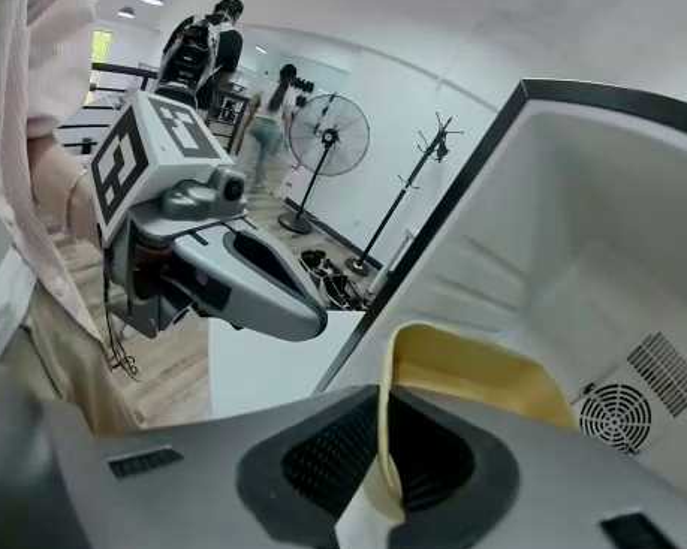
Operator: Guess how far the container at (485, 370) is from the lens. Answer in a sentence.
Robot: I'd estimate 0.14 meters.
Operator: At what distance from the camera does the spot at pixel (398, 96) appear? Answer in a sentence.
Robot: Its depth is about 1.97 meters.
Operator: Which is nearest the camera out of the spot at pixel (416, 201) and the spot at pixel (235, 135)? Tell me briefly.
Robot: Closer: the spot at pixel (416, 201)
Operator: I need the actual distance from the container at (485, 370) to the spot at pixel (255, 365), not the on-screen one. Answer in a sentence.
Robot: I get 0.35 meters.
Operator: Please verify whether the lens is less than 3.1 meters from the spot at pixel (318, 168).
Robot: yes
Operator: nearer the camera? the spot at pixel (316, 189) or the spot at pixel (255, 365)
Tell me briefly.
Robot: the spot at pixel (255, 365)
Operator: What's the depth of the spot at pixel (413, 305) in this frame? Tell me briefly.
Robot: 0.19 meters or so.
Operator: How far is the spot at pixel (318, 168) away from the spot at pixel (235, 135)? Answer in a sentence.
Robot: My estimate is 1.64 meters.
